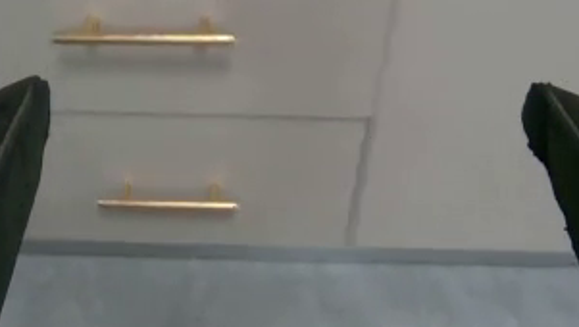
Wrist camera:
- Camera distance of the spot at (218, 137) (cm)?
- It's about 63 centimetres away.
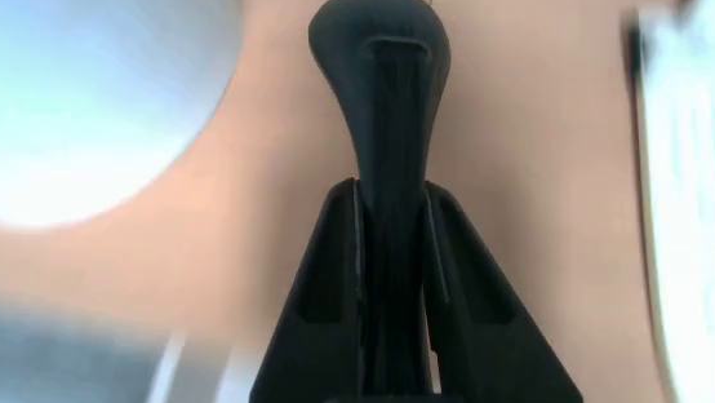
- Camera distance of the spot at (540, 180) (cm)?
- It's about 18 centimetres away.
